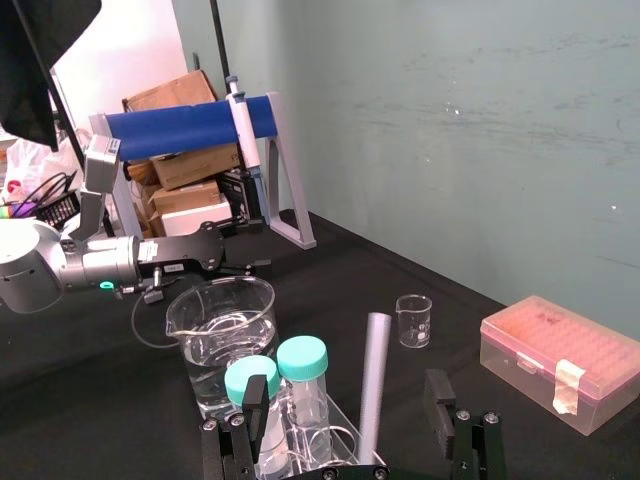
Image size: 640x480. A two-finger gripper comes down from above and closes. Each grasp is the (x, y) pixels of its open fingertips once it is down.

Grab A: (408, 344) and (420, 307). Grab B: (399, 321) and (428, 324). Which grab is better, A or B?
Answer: A

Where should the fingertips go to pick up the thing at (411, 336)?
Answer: [[387, 323], [440, 325]]

